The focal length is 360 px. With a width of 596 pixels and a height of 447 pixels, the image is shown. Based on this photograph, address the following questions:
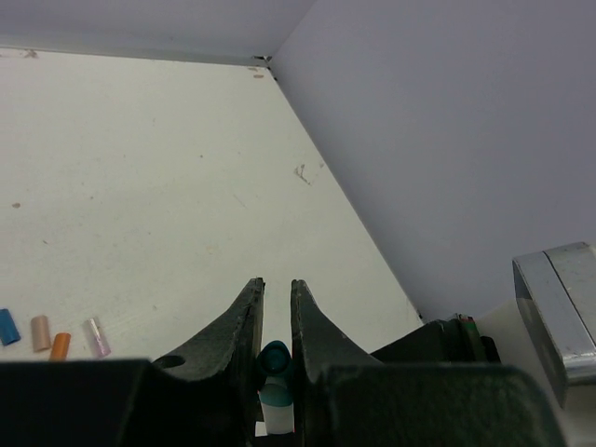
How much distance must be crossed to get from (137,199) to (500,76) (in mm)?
582

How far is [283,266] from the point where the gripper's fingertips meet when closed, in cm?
41.4

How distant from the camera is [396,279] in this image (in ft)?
2.410

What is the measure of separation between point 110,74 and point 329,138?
1.444 ft

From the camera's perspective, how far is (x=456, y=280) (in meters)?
0.714

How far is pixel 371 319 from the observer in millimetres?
632

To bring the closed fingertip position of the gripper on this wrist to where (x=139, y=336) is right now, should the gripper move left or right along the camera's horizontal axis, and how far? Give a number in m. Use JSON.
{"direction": "left", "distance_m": 0.168}

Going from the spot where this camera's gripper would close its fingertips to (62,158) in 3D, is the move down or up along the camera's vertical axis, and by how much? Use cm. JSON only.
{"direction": "up", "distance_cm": 10.3}

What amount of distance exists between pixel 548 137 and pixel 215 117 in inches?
21.14

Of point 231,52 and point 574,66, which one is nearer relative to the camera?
point 574,66

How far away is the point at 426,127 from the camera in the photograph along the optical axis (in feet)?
2.211

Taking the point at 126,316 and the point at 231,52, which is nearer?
the point at 126,316

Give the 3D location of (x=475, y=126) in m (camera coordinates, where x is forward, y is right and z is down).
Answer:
(0.623, 0.296, -0.173)

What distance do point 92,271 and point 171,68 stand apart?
0.376 metres

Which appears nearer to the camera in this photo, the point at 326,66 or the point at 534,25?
the point at 534,25

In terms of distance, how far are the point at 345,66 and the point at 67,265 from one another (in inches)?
24.19

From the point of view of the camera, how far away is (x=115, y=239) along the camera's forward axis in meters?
0.416

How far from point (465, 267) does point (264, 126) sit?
47.1cm

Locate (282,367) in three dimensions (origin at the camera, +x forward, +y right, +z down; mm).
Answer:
(119, -7, 46)

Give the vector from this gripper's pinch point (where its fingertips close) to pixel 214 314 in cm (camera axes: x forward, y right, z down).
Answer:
(30.4, -10.3, 8.5)

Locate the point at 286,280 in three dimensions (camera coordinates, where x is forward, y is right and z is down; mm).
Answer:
(551, -26, 82)

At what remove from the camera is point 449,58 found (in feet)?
2.036

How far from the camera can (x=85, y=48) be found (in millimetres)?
512

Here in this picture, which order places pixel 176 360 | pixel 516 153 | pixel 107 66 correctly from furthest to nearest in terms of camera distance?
pixel 516 153 → pixel 107 66 → pixel 176 360

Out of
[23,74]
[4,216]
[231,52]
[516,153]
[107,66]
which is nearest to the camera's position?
[4,216]

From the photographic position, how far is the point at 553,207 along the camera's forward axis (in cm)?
58.3

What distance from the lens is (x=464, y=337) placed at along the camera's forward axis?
156mm
